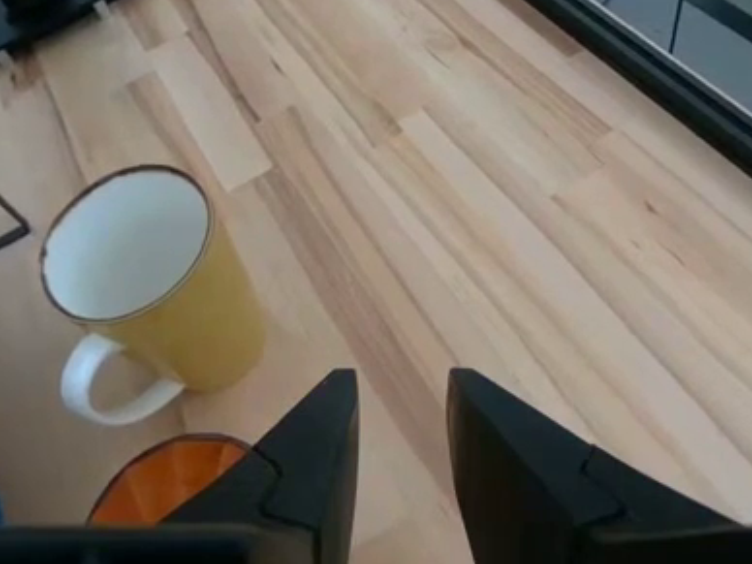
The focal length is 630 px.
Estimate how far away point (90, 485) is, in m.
0.376
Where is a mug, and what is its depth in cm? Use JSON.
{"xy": [144, 270], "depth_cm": 32.0}
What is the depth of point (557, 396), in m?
0.356
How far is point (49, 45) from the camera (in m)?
0.620
